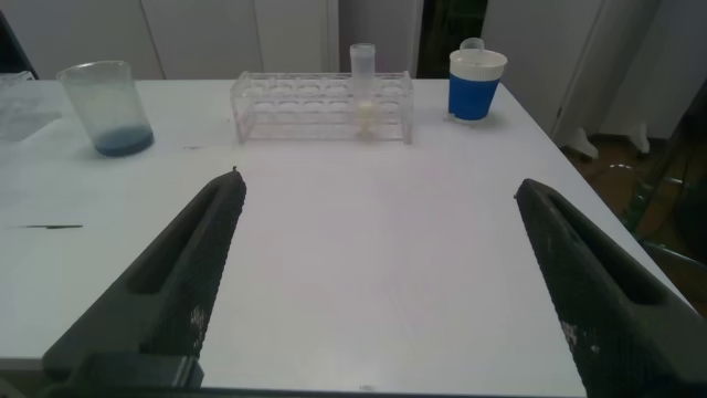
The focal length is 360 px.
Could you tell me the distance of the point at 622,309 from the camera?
74 mm

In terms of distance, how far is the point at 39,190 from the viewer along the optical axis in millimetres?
417

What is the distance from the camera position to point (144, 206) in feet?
1.291

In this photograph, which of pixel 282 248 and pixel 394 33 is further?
pixel 394 33

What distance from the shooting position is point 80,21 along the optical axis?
1.225 m

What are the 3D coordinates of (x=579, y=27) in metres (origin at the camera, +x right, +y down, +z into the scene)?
(0.875, -0.673, 1.359)

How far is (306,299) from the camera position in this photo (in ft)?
0.980

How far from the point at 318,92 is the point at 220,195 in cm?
44.0

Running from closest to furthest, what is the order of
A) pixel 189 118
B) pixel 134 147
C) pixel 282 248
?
pixel 282 248 < pixel 134 147 < pixel 189 118

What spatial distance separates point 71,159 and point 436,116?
0.518 meters

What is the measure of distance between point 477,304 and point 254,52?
133.0 cm

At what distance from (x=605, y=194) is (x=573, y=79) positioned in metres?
0.502

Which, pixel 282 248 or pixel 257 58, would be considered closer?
pixel 282 248

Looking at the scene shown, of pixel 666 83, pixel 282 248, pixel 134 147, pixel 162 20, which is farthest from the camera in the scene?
pixel 666 83

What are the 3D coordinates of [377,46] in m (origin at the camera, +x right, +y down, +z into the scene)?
(0.092, -0.547, 1.256)

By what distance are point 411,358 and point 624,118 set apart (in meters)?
2.077

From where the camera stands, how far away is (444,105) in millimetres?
590

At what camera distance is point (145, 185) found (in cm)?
42.5

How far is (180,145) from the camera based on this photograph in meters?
0.497

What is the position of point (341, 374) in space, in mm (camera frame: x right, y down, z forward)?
(-6, 120, 251)

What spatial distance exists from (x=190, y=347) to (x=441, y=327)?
0.232m

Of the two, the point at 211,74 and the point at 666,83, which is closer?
the point at 211,74

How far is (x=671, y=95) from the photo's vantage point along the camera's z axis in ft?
5.485
